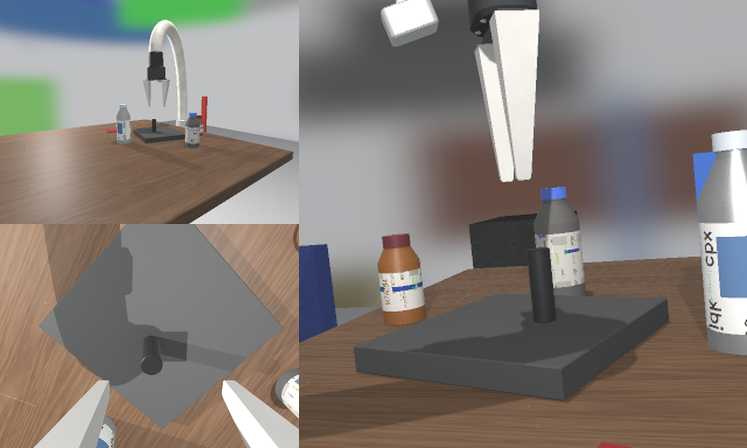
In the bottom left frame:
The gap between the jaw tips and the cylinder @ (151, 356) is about 0.06 m.
